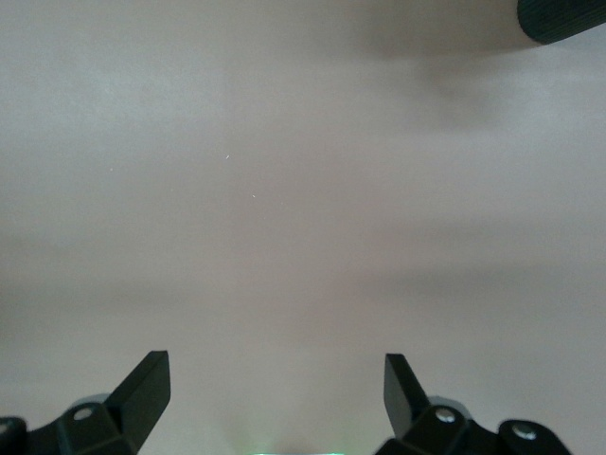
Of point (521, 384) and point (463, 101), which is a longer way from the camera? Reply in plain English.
Out of point (521, 384) and point (463, 101), the one further from the camera is point (521, 384).

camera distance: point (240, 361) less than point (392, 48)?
No

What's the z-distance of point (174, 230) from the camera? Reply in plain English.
Seen from the camera, point (174, 230) lies at a depth of 55.9 centimetres.

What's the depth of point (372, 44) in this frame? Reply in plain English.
The camera's distance to point (372, 44) comes out to 50.3 centimetres.

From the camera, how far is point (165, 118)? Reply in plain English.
The image puts point (165, 118) at a depth of 52.3 centimetres.

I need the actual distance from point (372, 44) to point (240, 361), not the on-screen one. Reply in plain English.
The distance of point (372, 44) from point (240, 361) is about 52.8 centimetres.

